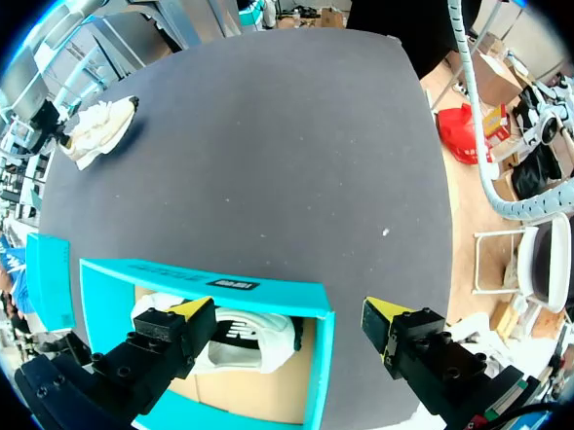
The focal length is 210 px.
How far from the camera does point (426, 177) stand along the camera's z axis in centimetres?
29.7

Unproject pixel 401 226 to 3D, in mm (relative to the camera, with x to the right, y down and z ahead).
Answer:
(181, 16, 289)

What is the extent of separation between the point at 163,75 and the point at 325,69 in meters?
0.472

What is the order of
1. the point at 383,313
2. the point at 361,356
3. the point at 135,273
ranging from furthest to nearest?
the point at 361,356, the point at 135,273, the point at 383,313

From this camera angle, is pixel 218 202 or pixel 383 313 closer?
pixel 383 313

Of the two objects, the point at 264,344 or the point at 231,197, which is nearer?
the point at 264,344

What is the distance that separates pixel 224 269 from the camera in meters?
0.308

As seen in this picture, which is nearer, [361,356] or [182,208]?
[361,356]

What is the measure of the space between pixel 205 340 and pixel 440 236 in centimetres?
35.8

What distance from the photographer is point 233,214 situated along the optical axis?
12.68 inches

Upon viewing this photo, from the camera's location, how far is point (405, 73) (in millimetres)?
341

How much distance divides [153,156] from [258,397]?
52.3cm

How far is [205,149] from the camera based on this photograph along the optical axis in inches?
13.85

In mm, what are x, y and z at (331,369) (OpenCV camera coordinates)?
(72, 250, 260)

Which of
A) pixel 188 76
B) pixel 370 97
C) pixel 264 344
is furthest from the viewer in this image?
pixel 188 76

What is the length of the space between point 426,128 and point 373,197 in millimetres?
201

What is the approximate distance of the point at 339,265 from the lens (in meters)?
0.290

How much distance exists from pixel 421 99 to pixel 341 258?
0.382 meters

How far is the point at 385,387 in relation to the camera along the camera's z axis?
0.238 m

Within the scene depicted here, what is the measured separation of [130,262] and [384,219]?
1.433 ft

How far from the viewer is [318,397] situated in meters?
0.135

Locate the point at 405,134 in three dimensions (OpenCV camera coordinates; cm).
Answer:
(21.8, -15.1, 31.5)

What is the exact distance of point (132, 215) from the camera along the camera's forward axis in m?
0.350
